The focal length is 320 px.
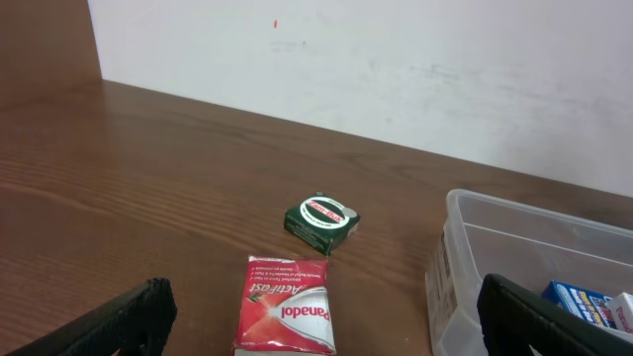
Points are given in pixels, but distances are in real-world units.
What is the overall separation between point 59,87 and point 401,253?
647mm

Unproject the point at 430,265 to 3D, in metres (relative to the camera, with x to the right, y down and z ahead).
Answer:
(0.111, 0.086, 0.319)

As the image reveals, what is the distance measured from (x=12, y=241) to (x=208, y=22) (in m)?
0.440

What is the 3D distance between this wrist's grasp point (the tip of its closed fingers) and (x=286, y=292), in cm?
16.5

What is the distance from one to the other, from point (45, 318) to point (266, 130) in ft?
1.335

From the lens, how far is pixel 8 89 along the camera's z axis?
491 millimetres

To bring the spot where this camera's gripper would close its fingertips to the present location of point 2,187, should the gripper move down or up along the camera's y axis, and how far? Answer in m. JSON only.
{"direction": "up", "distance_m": 0.024}

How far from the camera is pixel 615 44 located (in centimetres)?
47.5

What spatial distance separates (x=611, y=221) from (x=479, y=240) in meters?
0.356

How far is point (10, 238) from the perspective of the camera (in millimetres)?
293

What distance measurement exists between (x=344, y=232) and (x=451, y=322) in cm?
14.3

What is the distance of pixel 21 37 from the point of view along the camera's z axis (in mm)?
490

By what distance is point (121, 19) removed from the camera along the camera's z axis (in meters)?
0.588

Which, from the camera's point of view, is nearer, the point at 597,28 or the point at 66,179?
the point at 66,179

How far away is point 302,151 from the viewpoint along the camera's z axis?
20.88 inches

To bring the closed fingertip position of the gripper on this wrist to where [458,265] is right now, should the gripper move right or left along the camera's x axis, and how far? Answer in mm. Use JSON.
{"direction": "right", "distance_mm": 103}

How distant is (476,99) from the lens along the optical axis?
1.797ft

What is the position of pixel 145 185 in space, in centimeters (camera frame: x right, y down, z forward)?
(-21.2, 0.8, 39.0)

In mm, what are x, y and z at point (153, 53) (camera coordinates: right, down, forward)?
(-318, -240, 612)

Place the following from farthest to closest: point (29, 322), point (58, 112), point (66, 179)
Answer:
point (58, 112) → point (66, 179) → point (29, 322)

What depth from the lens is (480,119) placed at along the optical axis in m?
0.563

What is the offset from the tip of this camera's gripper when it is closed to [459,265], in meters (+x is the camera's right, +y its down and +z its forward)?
(0.103, 0.029, 0.138)

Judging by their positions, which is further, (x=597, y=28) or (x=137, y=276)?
(x=597, y=28)

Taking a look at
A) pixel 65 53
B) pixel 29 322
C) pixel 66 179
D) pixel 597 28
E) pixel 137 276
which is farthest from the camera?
pixel 65 53

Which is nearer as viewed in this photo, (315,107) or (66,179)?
(66,179)

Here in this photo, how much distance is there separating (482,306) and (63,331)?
4.05 inches

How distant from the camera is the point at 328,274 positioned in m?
0.319
